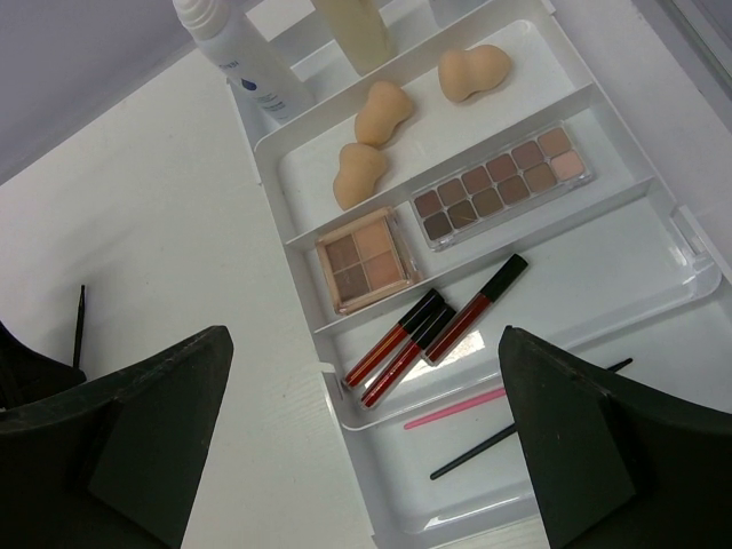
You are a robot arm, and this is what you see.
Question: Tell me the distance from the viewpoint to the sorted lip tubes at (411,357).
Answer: 13.4in

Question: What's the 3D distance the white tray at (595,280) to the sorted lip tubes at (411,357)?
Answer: 5.6in

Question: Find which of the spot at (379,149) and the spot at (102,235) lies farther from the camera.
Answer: The spot at (102,235)

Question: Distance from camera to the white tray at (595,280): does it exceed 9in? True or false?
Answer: True

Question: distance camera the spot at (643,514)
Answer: 2.8in

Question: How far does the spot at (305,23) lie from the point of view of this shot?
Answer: 16.4in

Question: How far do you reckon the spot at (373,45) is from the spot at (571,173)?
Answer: 7.6in

